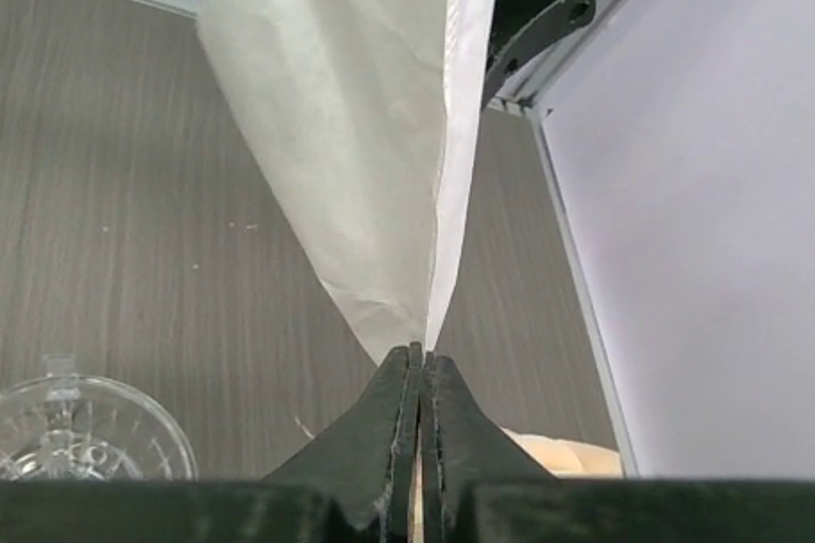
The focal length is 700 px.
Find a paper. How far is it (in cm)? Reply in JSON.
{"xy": [344, 27], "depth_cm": 15.7}
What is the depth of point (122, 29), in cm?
65.1
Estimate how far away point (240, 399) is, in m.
0.530
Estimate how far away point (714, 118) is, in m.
0.689
